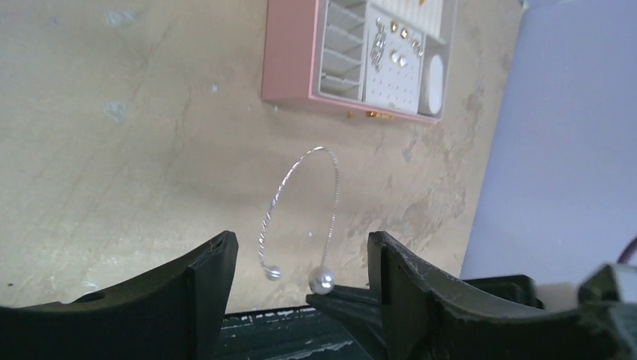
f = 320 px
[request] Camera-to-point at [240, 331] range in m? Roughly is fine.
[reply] approx. 0.36 m
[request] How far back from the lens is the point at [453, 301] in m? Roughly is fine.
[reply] approx. 0.07 m
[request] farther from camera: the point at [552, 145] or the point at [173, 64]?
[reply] the point at [552, 145]
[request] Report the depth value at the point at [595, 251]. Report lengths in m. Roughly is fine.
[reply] approx. 0.66 m
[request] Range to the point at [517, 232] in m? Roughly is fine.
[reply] approx. 0.76 m
